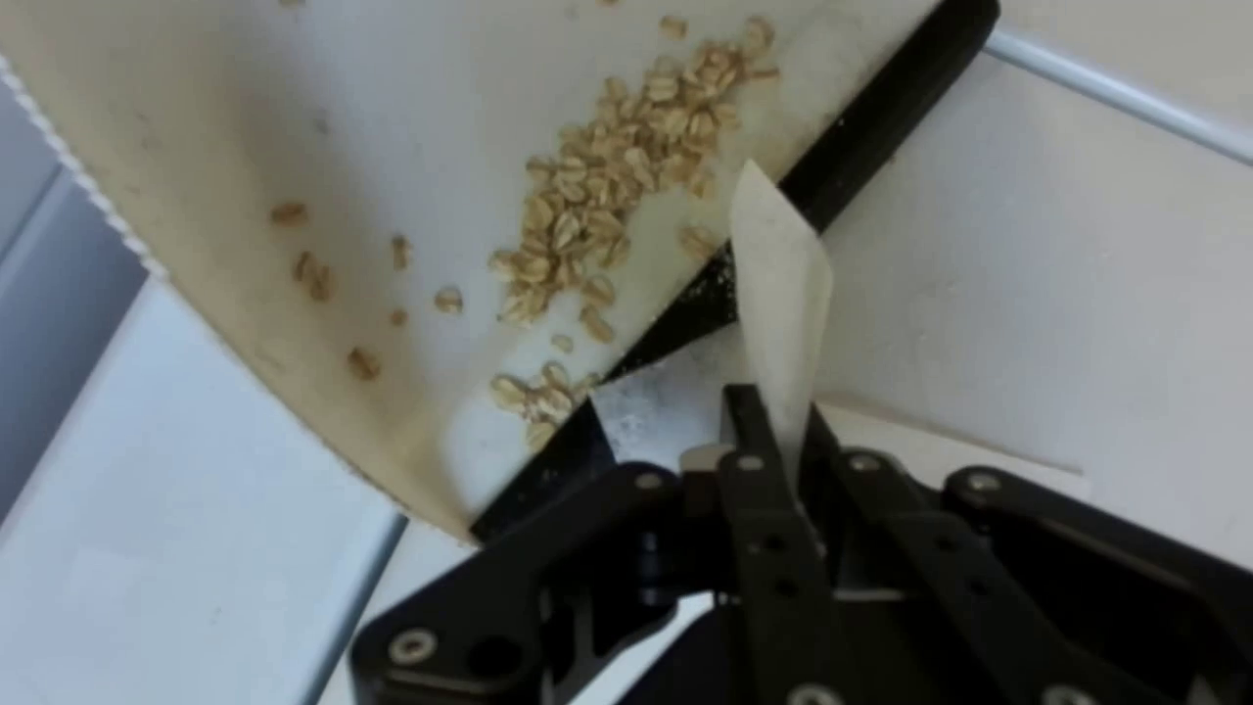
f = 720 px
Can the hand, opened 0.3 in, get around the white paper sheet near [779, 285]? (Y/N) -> N.
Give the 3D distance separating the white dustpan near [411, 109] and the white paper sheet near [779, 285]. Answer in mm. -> Approximately 108 mm.
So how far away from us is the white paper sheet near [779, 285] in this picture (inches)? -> Approximately 6.3 in.
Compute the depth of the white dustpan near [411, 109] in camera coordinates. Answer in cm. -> Approximately 19.0 cm.
